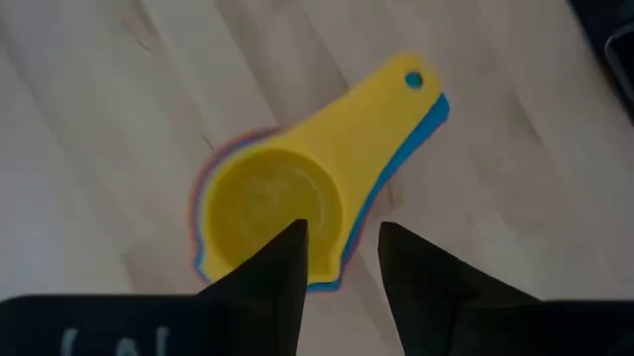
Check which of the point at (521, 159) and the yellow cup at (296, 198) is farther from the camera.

the point at (521, 159)

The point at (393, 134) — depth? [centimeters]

approx. 14.4 cm

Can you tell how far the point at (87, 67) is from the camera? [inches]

approx. 8.1 in

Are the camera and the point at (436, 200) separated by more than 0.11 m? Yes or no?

yes

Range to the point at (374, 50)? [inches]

approx. 8.1 in

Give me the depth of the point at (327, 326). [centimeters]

approx. 20.7 cm

